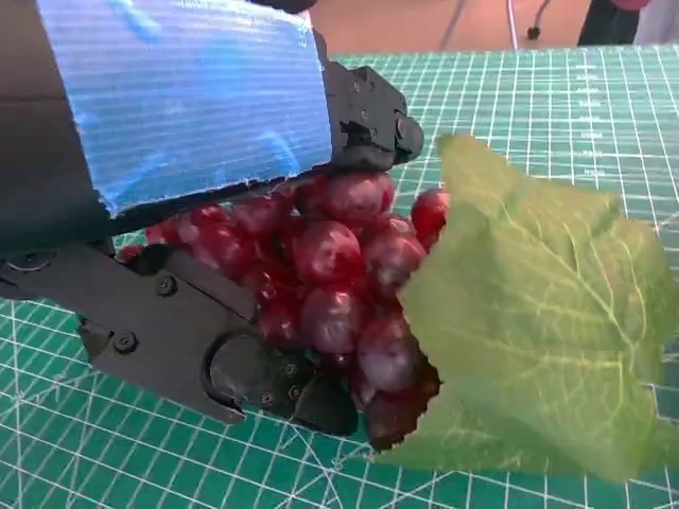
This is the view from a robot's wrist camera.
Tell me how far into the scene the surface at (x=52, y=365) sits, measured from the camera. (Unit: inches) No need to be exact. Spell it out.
seven inches
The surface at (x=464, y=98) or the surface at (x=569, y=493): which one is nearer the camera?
the surface at (x=569, y=493)
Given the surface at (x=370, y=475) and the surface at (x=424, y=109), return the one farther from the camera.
the surface at (x=424, y=109)
